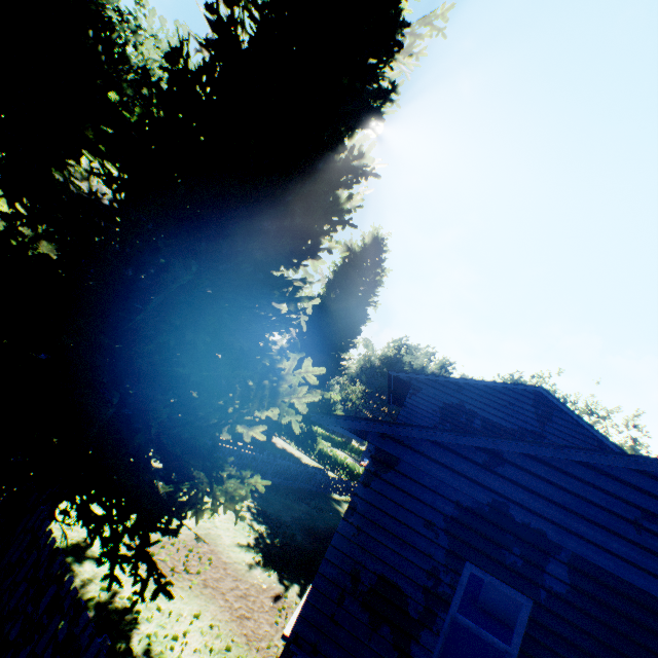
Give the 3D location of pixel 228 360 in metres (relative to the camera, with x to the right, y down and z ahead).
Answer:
(-1.82, 0.57, 5.97)

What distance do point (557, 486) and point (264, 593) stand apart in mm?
7258

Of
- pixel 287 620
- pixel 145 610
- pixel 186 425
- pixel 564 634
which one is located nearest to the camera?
pixel 186 425

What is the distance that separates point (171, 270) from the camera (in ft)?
16.8

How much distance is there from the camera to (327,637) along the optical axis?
17.6ft

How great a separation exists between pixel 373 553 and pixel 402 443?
6.21 ft

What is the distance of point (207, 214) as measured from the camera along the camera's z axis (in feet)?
18.9

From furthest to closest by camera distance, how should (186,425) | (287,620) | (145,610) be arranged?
(287,620) > (145,610) > (186,425)

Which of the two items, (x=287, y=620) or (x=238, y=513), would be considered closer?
(x=238, y=513)

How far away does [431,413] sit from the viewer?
1570cm

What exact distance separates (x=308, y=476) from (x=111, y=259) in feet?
63.1

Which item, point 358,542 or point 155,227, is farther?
point 358,542

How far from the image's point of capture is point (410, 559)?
5.55 m

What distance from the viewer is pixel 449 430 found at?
5590 mm

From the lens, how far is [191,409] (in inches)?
179

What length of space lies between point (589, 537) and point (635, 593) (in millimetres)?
843

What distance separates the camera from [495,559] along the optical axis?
5363 mm

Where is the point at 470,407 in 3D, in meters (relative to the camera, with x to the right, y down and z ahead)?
(6.66, 3.71, 15.51)

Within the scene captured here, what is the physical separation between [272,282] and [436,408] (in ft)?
41.7

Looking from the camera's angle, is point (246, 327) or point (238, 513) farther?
point (238, 513)

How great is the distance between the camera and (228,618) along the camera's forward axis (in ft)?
22.2

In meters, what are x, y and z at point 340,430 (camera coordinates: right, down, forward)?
(0.31, 2.66, 8.65)

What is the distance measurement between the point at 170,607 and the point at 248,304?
6.05 metres
